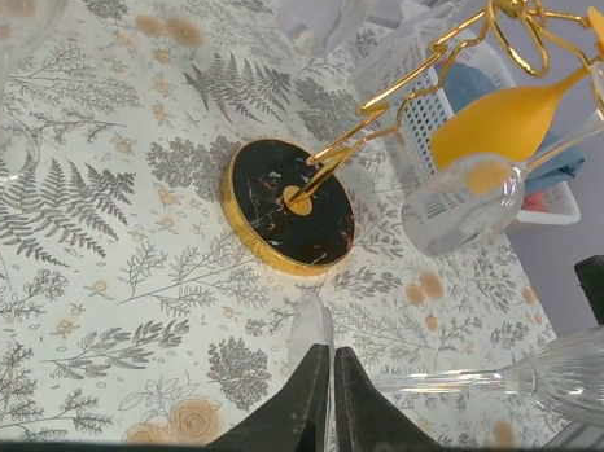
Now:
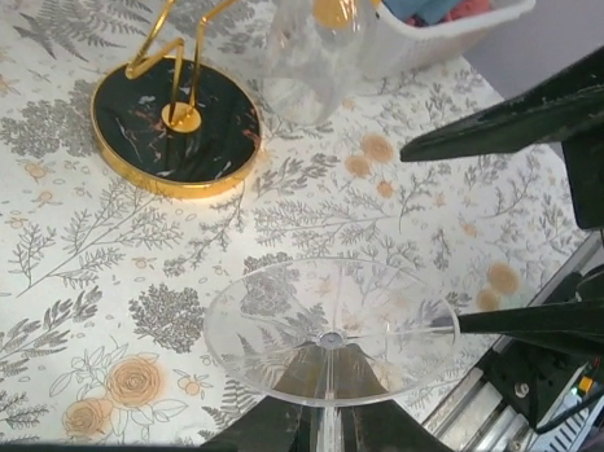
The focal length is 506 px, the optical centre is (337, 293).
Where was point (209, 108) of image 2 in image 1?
[320, 201]
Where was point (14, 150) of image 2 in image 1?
[154, 173]
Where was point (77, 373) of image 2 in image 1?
[148, 396]
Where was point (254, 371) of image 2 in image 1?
moved
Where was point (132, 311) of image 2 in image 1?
[210, 355]
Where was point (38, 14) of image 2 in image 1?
[205, 71]
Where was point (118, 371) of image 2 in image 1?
[183, 407]
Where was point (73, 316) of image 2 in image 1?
[159, 340]
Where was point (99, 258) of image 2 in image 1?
[195, 295]
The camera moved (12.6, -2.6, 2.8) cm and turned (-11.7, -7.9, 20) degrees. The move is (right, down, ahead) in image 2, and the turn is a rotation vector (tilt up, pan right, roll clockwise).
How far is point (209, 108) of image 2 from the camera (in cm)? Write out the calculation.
In image 1: (320, 201)
Lens distortion: small
Corrected for the turn = (320, 201) rotated by (11.7, 7.9, -20) degrees = (339, 90)
Parallax in x = 339 - 209 = 130 px
Pixels from centre = 339 - 337 = 2 px
Depth = (focal length * move right - pixels from centre * move ahead) / parallax = (506 * 12.6 - 2 * 2.8) / 130 = (6375.6 - 5.6) / 130 = 6370 / 130 = 49.0 cm
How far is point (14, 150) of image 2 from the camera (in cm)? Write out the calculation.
In image 1: (154, 173)
Lens distortion: small
Corrected for the turn = (154, 173) rotated by (11.7, 7.9, -20) degrees = (173, 128)
Parallax in x = 173 - 14 = 159 px
Pixels from centre = 173 - 337 = -164 px
Depth = (focal length * move right - pixels from centre * move ahead) / parallax = (506 * 12.6 - (-164) * 2.8) / 159 = (6375.6 - (-459.2)) / 159 = 6834.8 / 159 = 43.0 cm
